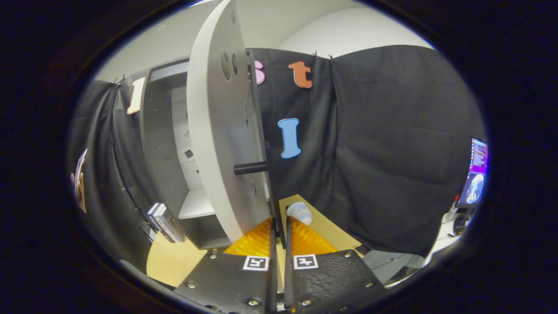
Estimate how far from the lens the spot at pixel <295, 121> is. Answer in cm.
about 96.0 cm

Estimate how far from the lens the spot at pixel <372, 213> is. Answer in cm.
about 79.8 cm

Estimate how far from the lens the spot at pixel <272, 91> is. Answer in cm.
about 85.0 cm

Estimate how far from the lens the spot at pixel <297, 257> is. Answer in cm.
about 7.1 cm

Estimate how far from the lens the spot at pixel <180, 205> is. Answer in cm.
about 43.5 cm

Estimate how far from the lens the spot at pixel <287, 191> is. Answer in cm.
about 111.0 cm

